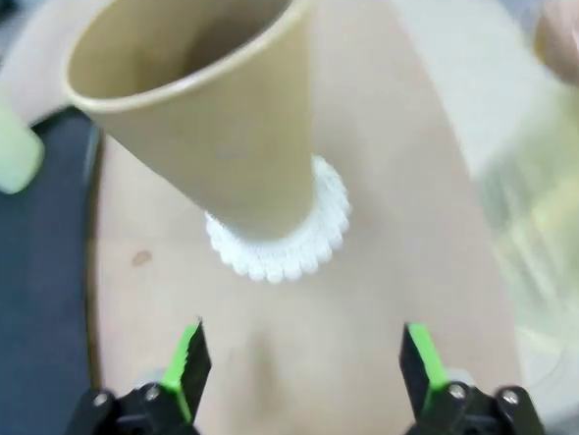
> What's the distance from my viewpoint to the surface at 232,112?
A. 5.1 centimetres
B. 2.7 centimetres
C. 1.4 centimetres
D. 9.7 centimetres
D. 9.7 centimetres
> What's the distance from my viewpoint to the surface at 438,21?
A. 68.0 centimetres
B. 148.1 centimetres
B. 148.1 centimetres
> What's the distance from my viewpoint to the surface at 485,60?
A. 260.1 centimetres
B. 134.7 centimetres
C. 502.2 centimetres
B. 134.7 centimetres
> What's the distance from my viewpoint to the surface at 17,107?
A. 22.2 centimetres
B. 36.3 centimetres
B. 36.3 centimetres
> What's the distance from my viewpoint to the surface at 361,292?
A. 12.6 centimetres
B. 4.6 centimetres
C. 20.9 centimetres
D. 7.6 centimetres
C. 20.9 centimetres
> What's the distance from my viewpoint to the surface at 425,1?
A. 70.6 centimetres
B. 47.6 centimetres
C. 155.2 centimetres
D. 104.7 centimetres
C. 155.2 centimetres
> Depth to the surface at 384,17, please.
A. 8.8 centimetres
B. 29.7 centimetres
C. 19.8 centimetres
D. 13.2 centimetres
B. 29.7 centimetres
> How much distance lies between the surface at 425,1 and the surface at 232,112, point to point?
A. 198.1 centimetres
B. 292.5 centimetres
A. 198.1 centimetres
